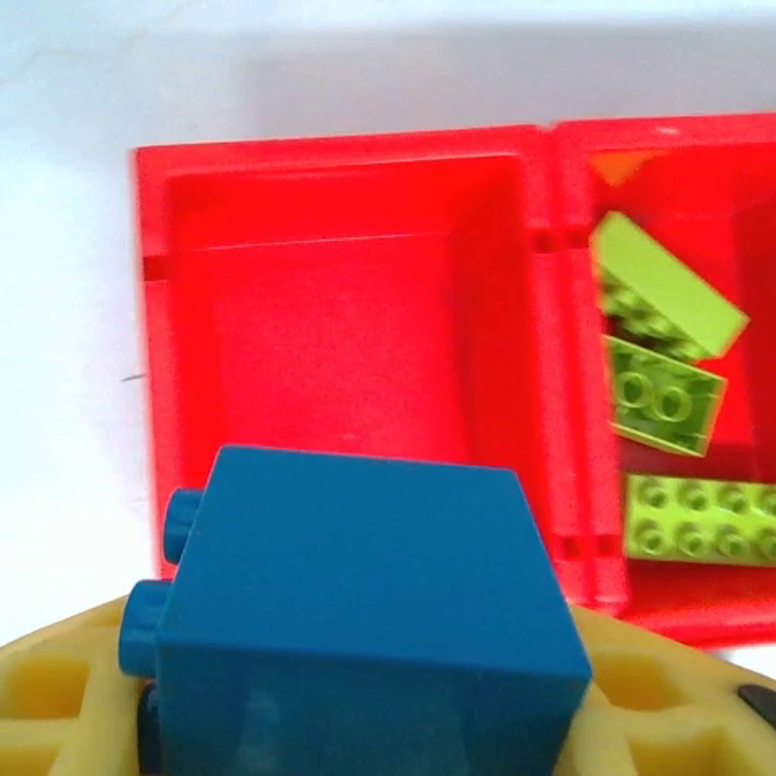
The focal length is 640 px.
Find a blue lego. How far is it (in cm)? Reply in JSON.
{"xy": [359, 618], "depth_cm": 5.7}
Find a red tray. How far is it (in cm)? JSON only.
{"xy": [382, 295], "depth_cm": 25.3}
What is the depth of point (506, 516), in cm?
7.1
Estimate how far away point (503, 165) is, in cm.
18.9
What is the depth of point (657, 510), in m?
0.23
